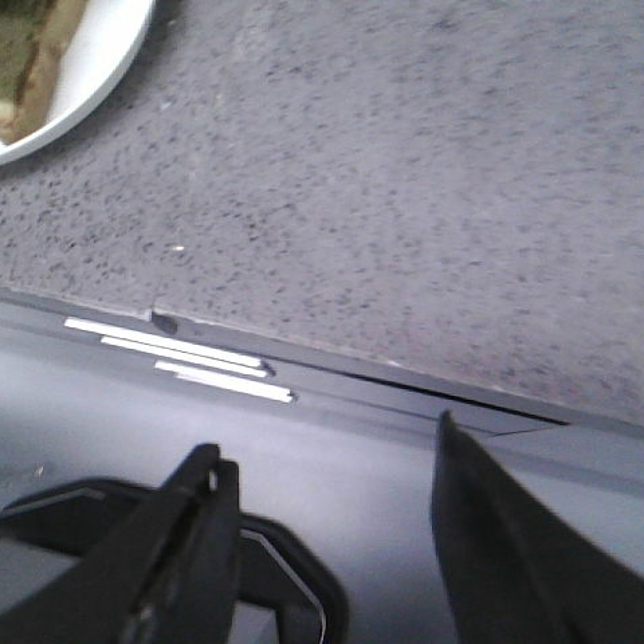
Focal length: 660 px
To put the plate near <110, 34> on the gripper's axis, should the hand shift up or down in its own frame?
up

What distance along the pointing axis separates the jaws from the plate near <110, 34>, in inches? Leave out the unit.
7.7

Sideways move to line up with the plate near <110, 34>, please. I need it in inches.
left: 3.5

